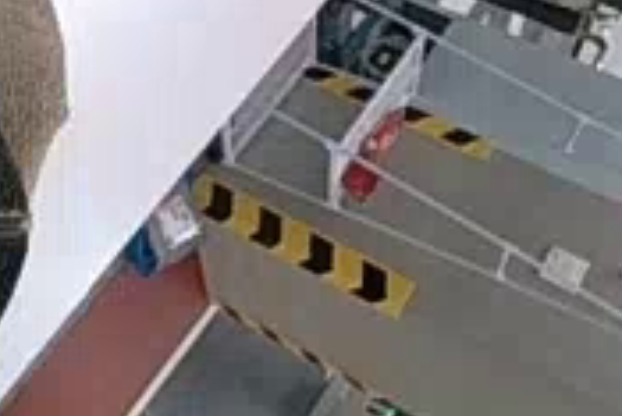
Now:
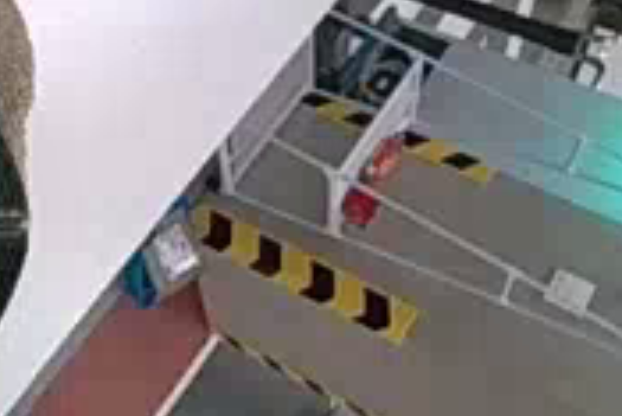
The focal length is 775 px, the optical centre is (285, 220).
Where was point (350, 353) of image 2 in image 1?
[346, 325]
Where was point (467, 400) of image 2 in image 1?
[460, 372]
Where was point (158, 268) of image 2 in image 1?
[159, 237]
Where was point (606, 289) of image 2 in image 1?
[599, 267]
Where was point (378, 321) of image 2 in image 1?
[375, 294]
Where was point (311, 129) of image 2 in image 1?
[312, 103]
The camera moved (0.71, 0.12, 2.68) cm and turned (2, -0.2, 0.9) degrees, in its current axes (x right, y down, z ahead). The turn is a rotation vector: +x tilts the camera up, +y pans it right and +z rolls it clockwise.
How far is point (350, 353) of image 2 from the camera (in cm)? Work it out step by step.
In image 1: (346, 325)
Lens distortion: small
With the camera's turn undone = (346, 325) rotated by (-2, 0.2, -0.9) degrees = (351, 352)
Disparity in x = 351 - 350 = 1 px, too small to triangulate
Depth by eye: about 255.6 cm
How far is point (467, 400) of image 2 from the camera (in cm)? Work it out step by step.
In image 1: (460, 372)
Lens distortion: small
With the camera's turn undone = (460, 372) rotated by (-2, 0.2, -0.9) degrees = (467, 398)
Disparity in y = 398 - 400 = -2 px, too small to triangulate
Depth by eye: about 235.9 cm
